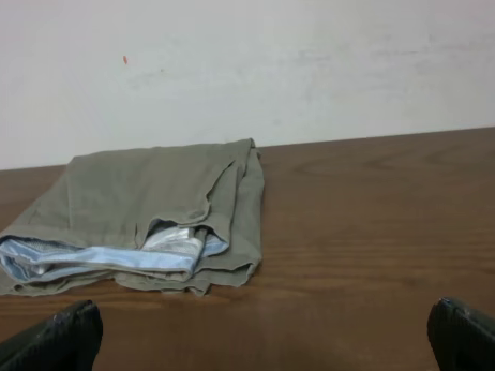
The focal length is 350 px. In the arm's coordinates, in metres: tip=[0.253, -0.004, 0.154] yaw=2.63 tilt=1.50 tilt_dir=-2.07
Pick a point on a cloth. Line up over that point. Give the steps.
Cloth: at (189, 219)
Spot straight below the gripper: below the image
Error right in the image ~ -0.089 m
Error up in the image ~ 0.231 m
Image right, in the arm's axes = (cos(yaw), sin(yaw)) = (cos(2.63), sin(2.63)) = (-0.872, 0.490)
Image up, in the arm's axes = (-sin(yaw), cos(yaw)) = (-0.490, -0.872)
Move = error right * image right + error up * image up = -0.089 * (-0.872, 0.490) + 0.231 * (-0.490, -0.872) = (-0.036, -0.245) m
Target = tip + move = (0.253, -0.004) + (-0.036, -0.245) = (0.217, -0.249) m
Length of the move = sqrt((-0.036)**2 + (-0.245)**2) = 0.248 m
Lined up already (within 0.02 m)? 0.248 >= 0.02, so no
